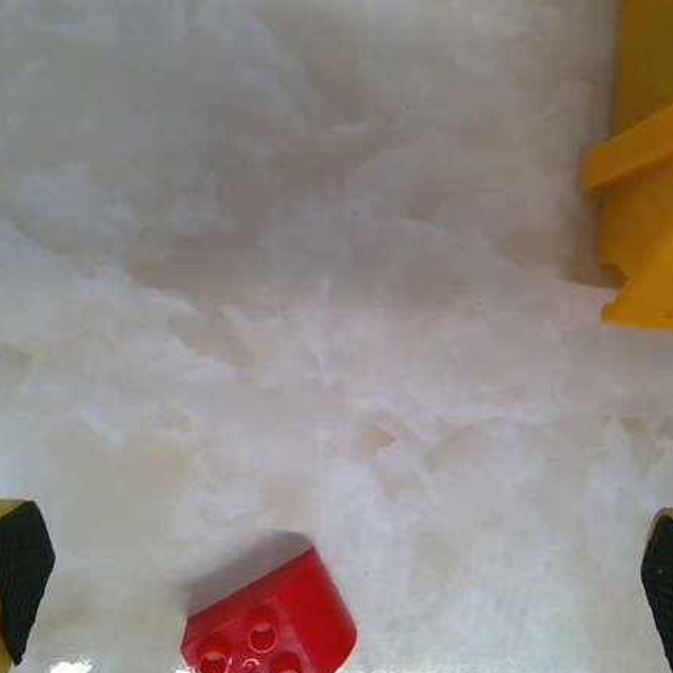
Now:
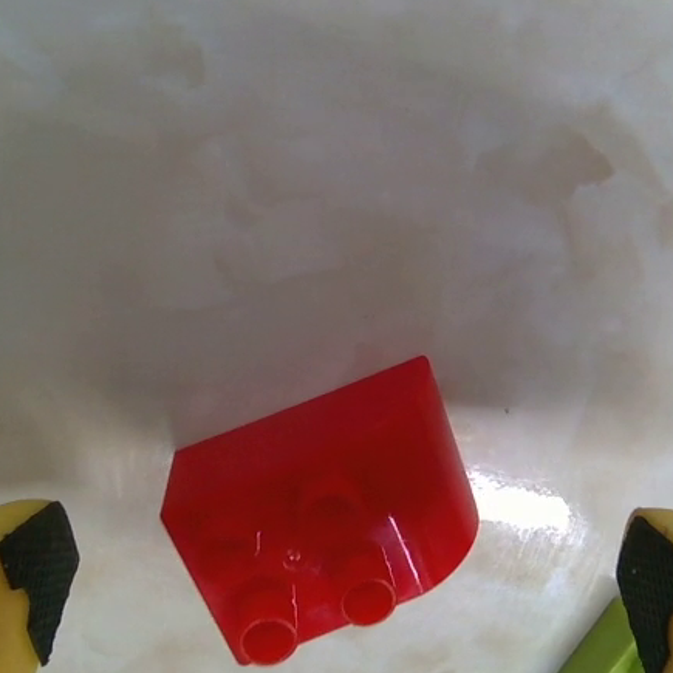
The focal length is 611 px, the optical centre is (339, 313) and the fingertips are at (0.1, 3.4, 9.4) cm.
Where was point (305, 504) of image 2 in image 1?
[252, 632]
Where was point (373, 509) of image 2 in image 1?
[289, 631]
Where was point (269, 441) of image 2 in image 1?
[235, 603]
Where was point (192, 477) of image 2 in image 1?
[196, 627]
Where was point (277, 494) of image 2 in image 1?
[238, 629]
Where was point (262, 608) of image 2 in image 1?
out of view
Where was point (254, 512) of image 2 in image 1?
[228, 638]
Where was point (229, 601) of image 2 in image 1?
out of view
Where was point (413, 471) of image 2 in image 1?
[308, 609]
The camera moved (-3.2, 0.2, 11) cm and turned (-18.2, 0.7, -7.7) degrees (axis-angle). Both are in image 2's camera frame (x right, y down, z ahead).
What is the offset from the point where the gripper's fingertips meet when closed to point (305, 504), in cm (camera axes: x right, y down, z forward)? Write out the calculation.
Same point in image 1: (252, 632)
Lens distortion: small
With the camera's turn undone = (252, 632) rotated by (18.2, -0.7, 7.7) degrees = (228, 402)
Shift in y = 402 - 504 = -102 px
Pixels from centre = 402 - 313 = 89 px
Depth = (focal length * move down - pixels from centre * move ahead) / shift = (611 * 0.2 - 89 * 11) / (-102) = (122.2 - 979) / (-102) = -856.8 / (-102) = 8.4 cm
Right of the camera = (x - centre x) * depth / focal length = (305 - 339) * 8.4 / 611 = -0.5 cm
Down from the camera = (y - centre y) * depth / focal length = (504 - 313) * 8.4 / 611 = 2.6 cm
From the fingertips = (right, down, depth) - fingertips = (-0.5, 2.6, 8.4) - (0.1, 3.4, 9.4) = (-0.6, -0.8, -1.0) cm
Between the fingers? maybe
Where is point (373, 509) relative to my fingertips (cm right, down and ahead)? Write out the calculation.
Same point in image 1: (289, 631)
Lens distortion: small
With the camera's turn undone = (289, 631) rotated by (18.2, -0.7, 7.7) degrees = (261, 405)
Shift in x = 261 - 373 = -112 px
Pixels from centre = 261 - 339 = -78 px
Depth = (focal length * move right - pixels from centre * move ahead) / shift = (611 * (-3.2) - (-78) * 11) / (-112) = (-1955.2 - (-858)) / (-112) = -1097.2 / (-112) = 9.8 cm
Right of the camera = (x - centre x) * depth / focal length = (373 - 339) * 9.8 / 611 = 0.5 cm
Down from the camera = (y - centre y) * depth / focal length = (509 - 313) * 9.8 / 611 = 3.1 cm
From the fingertips = (right, down, depth) - fingertips = (0.5, 3.1, 9.8) - (0.1, 3.4, 9.4) = (0.4, -0.3, 0.4) cm
Between the fingers? maybe
